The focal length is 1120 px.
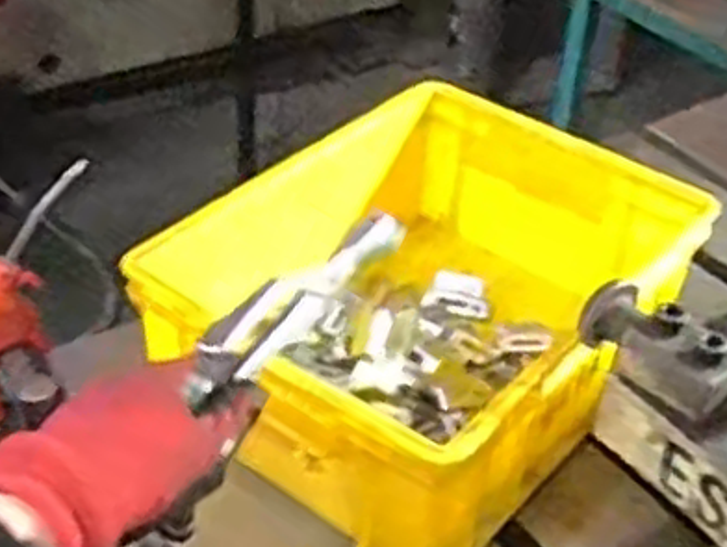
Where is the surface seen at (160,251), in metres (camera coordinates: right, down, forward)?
(-0.131, -0.014, 0.722)

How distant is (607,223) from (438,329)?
15.5 centimetres

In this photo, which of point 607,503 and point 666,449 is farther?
point 607,503

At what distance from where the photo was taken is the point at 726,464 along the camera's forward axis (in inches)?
23.41

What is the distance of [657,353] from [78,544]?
0.32 metres

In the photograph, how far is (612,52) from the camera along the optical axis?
1.76m

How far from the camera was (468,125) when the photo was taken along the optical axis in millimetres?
891

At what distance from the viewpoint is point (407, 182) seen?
927 mm

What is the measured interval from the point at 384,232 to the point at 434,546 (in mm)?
183

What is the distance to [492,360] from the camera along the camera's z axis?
31.33 inches

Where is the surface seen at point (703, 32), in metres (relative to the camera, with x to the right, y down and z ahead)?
(0.498, -0.353, 1.632)

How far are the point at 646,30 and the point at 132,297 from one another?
118.7 cm

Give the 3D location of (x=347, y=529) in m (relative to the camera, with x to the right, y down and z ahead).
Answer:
(-0.010, 0.159, 0.700)

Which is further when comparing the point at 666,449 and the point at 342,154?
the point at 342,154

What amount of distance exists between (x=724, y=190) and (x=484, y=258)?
0.26 meters

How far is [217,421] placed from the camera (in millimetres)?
501

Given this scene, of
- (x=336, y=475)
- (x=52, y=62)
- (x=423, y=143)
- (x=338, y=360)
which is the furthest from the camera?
(x=52, y=62)

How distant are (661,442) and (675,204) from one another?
24.6cm

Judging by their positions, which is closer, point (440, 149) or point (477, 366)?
point (477, 366)

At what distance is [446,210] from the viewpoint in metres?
0.94

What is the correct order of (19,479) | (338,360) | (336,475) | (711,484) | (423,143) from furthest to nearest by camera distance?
(423,143), (338,360), (336,475), (711,484), (19,479)

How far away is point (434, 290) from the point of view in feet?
2.87

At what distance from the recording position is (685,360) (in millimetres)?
598
